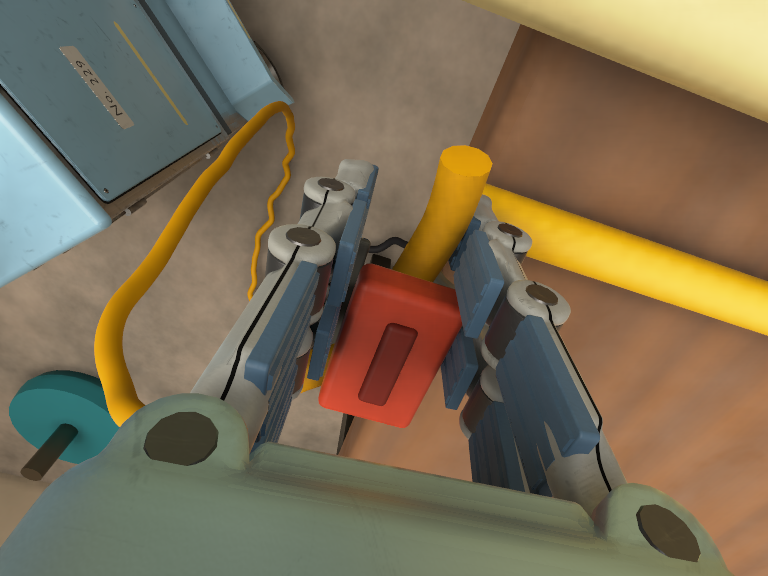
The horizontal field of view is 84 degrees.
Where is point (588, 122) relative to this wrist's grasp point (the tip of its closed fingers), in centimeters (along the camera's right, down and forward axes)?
(7.1, -5.3, 1.3)

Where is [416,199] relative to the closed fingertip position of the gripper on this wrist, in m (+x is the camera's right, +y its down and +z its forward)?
(0.069, -0.195, 0.842)

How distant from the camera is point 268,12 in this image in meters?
0.812

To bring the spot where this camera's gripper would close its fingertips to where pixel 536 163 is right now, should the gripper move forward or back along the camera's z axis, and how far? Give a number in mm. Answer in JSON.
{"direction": "forward", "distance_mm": 22}

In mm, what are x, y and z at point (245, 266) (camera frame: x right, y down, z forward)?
(-359, -56, 1108)

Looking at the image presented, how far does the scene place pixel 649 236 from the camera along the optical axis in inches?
7.25

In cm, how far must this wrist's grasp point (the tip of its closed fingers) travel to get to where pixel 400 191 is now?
86.1

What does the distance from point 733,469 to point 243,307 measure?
1.096 m

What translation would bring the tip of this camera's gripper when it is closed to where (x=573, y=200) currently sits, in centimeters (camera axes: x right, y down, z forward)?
(7.3, -2.6, 2.9)

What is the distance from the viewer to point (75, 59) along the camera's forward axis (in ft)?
1.420

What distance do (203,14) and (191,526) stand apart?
840 millimetres

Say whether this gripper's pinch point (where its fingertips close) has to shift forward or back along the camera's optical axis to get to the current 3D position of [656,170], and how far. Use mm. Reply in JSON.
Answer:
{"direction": "forward", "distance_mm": 21}

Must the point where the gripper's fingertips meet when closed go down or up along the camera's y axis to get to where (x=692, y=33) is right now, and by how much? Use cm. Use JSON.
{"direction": "up", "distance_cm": 5.2}

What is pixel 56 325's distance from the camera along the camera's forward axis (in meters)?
1.243

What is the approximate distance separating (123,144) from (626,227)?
48.0cm

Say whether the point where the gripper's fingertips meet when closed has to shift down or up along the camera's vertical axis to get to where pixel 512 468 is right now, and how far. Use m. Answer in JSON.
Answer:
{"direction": "down", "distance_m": 0.049}

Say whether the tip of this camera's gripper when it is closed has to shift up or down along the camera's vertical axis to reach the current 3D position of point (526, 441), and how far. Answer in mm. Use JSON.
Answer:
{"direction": "down", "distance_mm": 39}

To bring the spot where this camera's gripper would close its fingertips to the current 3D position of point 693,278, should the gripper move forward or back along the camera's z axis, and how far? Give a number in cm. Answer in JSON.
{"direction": "forward", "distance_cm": 2.2}

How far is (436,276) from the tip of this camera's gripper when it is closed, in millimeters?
17

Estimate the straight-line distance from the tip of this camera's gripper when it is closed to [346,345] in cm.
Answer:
3.6
